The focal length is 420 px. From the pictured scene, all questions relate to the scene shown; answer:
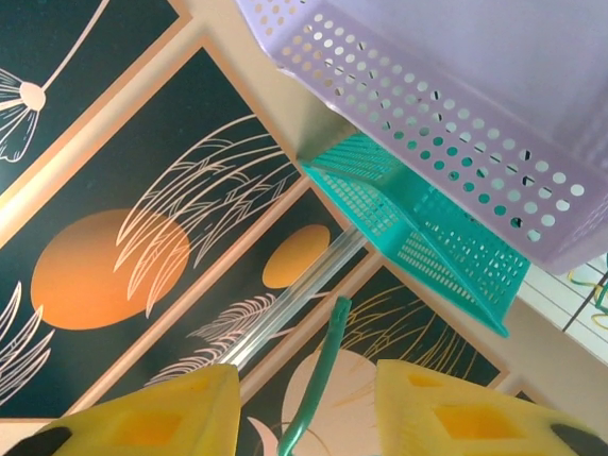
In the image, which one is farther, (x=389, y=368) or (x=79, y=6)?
(x=79, y=6)

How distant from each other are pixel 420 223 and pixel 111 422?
381mm

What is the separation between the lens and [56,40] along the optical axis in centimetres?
39.3

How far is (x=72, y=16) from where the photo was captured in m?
0.389

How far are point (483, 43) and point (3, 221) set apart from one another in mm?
511

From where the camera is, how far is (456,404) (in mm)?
70

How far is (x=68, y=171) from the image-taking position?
479 mm

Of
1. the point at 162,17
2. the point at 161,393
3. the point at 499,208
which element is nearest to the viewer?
the point at 161,393

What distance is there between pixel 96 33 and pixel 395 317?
724 mm

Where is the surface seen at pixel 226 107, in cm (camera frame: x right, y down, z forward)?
(-10.3, -16.0, 55.9)

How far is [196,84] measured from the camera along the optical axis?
51.0cm

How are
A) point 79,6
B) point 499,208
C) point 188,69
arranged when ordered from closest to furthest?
point 499,208 → point 79,6 → point 188,69

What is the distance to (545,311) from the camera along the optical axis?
673 millimetres

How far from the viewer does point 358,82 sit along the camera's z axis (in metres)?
0.383

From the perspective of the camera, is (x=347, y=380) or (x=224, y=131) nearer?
(x=224, y=131)

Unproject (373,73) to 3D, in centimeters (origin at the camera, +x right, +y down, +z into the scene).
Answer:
(6.3, -14.0, 38.1)

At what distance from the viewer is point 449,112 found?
13.74 inches

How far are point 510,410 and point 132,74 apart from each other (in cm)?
48.9

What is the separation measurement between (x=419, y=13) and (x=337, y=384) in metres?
0.741

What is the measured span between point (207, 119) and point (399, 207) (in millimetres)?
291

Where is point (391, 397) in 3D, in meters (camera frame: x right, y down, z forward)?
(0.015, 0.029, 0.073)

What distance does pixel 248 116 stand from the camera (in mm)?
589

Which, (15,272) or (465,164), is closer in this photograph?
(465,164)
